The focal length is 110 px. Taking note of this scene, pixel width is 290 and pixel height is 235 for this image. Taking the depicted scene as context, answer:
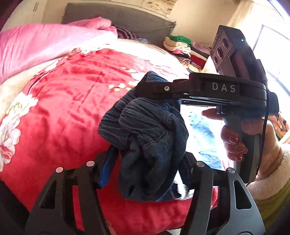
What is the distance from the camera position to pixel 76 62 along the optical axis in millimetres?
354

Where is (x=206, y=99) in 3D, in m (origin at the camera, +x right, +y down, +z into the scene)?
(0.050, -0.013, 0.079)

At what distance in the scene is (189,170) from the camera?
2.73 inches

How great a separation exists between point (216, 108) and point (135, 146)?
0.359 feet

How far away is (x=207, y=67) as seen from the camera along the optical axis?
155.3 cm

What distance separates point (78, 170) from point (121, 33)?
176.2 cm

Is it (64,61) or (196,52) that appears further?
(196,52)

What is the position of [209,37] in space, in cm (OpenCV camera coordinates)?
(134.7, -163.3, 162.1)

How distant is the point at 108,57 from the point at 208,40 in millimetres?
2311

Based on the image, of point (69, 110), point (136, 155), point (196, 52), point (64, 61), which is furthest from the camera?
point (196, 52)

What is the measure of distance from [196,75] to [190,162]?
0.214 ft

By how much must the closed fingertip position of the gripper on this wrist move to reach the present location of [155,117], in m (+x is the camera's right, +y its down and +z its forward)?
(0.009, -0.033, -0.036)

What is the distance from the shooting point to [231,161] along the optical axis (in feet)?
0.846

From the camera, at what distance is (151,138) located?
8.4 cm

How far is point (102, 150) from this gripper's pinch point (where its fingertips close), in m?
0.086

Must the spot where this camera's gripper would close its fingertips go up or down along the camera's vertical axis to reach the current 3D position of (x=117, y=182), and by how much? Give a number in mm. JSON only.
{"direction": "down", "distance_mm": 69}

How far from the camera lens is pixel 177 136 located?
0.285 feet

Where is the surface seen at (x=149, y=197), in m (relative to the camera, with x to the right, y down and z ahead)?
(0.005, 0.081, 0.088)

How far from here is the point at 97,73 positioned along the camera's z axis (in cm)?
31.3

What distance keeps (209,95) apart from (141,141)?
61 mm

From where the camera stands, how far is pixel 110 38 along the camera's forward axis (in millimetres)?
772

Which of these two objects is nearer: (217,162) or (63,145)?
(63,145)

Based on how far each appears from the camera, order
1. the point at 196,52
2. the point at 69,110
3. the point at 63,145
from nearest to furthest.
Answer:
the point at 63,145 < the point at 69,110 < the point at 196,52

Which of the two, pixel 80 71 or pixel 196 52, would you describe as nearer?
pixel 80 71

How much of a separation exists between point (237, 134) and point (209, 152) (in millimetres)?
160

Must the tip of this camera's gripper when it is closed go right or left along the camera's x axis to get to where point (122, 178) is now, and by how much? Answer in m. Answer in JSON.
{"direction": "left", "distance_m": 0.020}

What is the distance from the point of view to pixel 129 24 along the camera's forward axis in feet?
4.700
